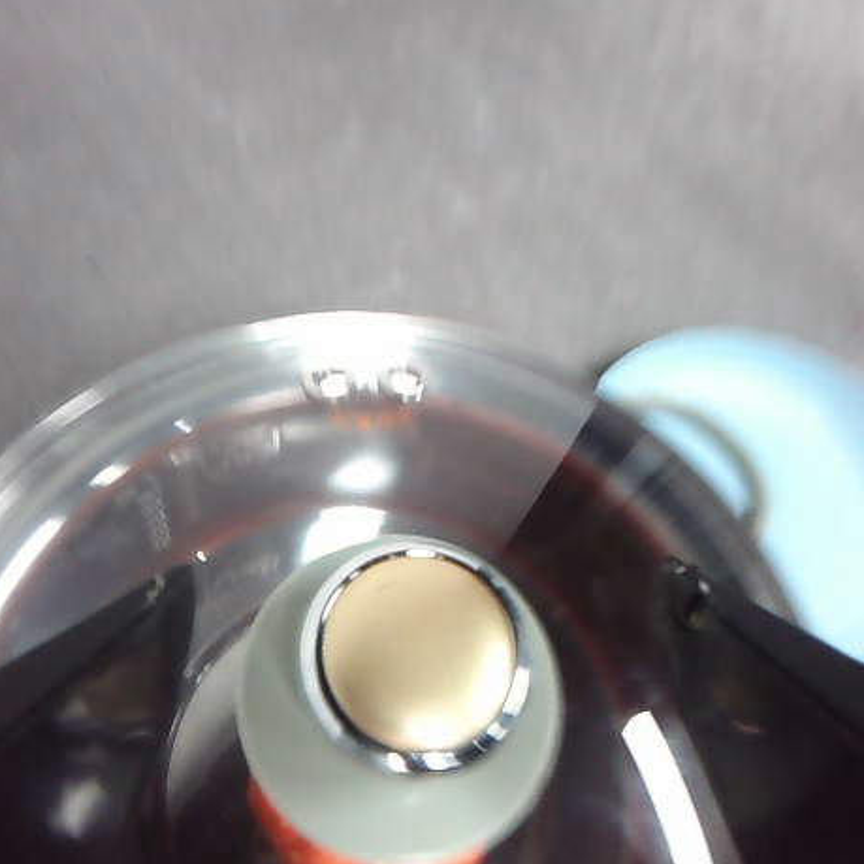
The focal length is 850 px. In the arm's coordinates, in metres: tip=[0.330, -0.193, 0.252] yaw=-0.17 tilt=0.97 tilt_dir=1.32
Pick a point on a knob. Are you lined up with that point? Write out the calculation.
Knob: at (415, 652)
Going straight down, the gripper lands at: (402, 717)
Error right in the picture ≈ 0.002 m
Error up in the picture ≈ 0.012 m
Picture right, in the arm's axes = (cos(yaw), sin(yaw)) = (cos(-0.17), sin(-0.17)) = (0.986, -0.169)
Picture up, in the arm's axes = (-sin(yaw), cos(yaw)) = (0.169, 0.986)
Move = error right × picture right + error up × picture up = 0.002 × (0.986, -0.169) + 0.012 × (0.169, 0.986) = (0.004, 0.011) m
Target = tip + move = (0.330, -0.193) + (0.004, 0.011) = (0.334, -0.182) m
Length of the move = √(0.004² + 0.011²) = 0.012 m
Lined up (within 0.02 m)? 0.012 < 0.02, so yes
